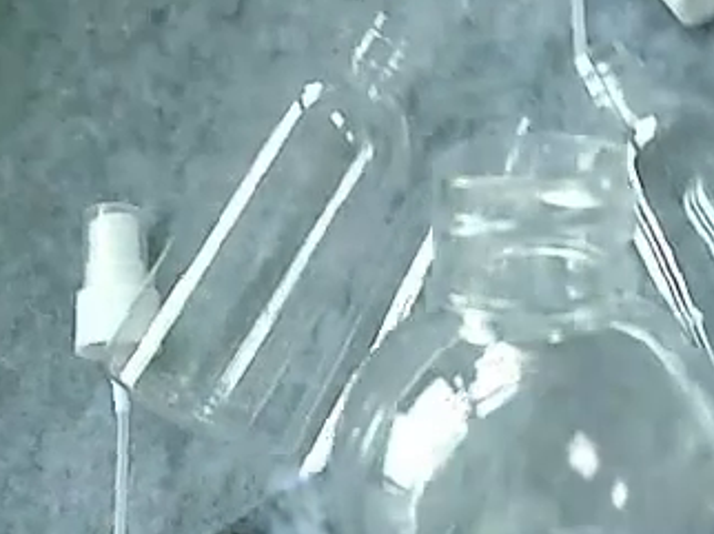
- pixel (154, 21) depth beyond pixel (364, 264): 0.044 meters.
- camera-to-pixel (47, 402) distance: 0.296 meters.
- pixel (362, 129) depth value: 0.273 meters.
